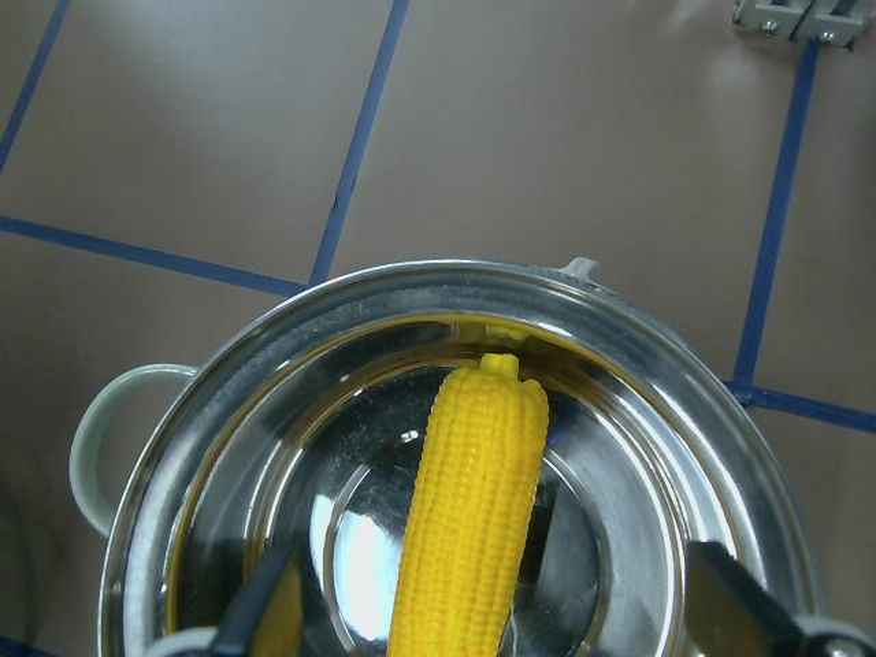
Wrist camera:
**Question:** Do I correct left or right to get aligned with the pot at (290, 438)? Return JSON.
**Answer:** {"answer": "left"}

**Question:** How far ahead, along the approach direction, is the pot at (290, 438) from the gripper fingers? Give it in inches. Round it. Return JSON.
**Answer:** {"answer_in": 4}

